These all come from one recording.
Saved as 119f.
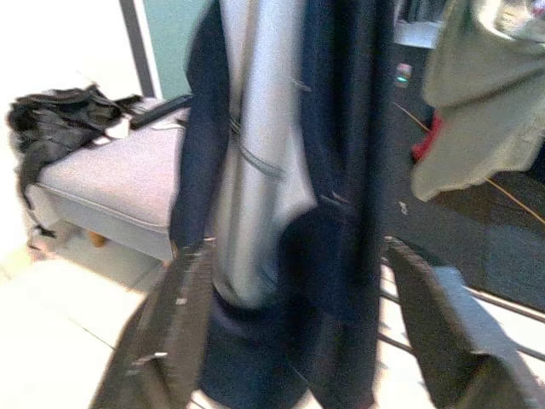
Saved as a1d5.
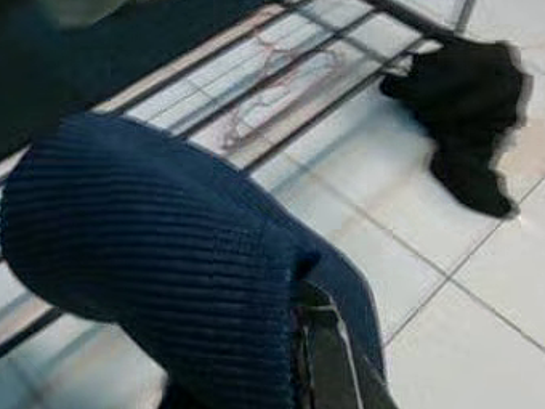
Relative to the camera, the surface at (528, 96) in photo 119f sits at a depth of 12.9 inches.
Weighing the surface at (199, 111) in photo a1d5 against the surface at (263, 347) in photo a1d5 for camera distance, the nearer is the surface at (263, 347) in photo a1d5.
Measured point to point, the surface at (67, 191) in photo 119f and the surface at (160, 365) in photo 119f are 37.1 inches apart.
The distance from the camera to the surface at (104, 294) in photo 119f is 39.6 inches.
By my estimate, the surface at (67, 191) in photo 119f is 34.1 inches from the camera.
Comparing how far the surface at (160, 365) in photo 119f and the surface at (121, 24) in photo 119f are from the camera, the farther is the surface at (121, 24) in photo 119f.
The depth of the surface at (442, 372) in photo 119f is 3.0 inches.
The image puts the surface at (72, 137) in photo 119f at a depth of 36.4 inches.
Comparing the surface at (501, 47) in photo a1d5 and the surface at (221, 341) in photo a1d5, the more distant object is the surface at (501, 47) in photo a1d5.
